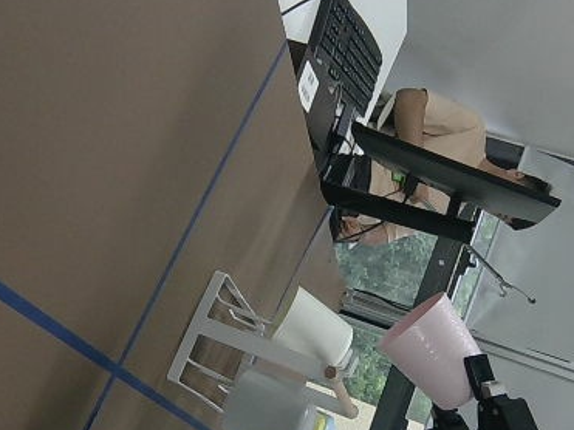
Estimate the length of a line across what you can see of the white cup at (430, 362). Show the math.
True span ≈ 6.7 cm
Edges: (412, 381), (464, 328)
Span in pixels = √((464 − 412)² + (381 − 328)²) = 74 px
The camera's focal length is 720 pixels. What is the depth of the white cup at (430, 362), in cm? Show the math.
Depth = focal length × true span ÷ span in pixels = 720 × 6.7 ÷ 74 = 65.2 cm
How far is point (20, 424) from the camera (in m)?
0.54
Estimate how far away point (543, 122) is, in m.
2.86
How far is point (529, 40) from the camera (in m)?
2.47
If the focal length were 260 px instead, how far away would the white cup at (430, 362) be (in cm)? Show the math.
Depth = focal length × true span ÷ span in pixels = 260 × 6.7 ÷ 74 = 23.5 cm
